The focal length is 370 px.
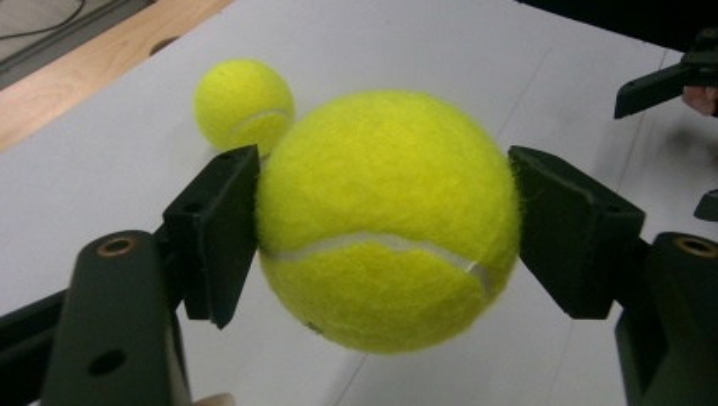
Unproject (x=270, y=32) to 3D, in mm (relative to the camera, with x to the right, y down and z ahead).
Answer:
(-86, -165, 355)

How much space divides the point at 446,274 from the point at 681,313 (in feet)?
0.132

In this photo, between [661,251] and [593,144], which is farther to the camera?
[593,144]

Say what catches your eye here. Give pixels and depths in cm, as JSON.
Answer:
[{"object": "held tennis ball", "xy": [385, 220], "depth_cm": 8.1}]

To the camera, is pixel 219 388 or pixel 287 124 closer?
pixel 219 388

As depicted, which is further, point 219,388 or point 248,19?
point 248,19

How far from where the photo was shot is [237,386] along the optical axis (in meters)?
0.191

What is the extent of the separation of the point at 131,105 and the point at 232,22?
0.437 feet

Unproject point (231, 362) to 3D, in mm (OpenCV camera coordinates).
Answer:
(-69, 86, 197)

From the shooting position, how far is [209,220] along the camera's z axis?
0.076 metres

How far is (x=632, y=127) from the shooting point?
0.994ft

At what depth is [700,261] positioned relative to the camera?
2.62 inches

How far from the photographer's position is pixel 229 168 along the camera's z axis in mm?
94

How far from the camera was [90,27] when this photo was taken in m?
1.467

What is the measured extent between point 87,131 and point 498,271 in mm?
319

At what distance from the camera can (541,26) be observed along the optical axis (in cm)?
37.6

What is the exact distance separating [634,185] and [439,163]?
0.864ft

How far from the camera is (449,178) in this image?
0.274 feet
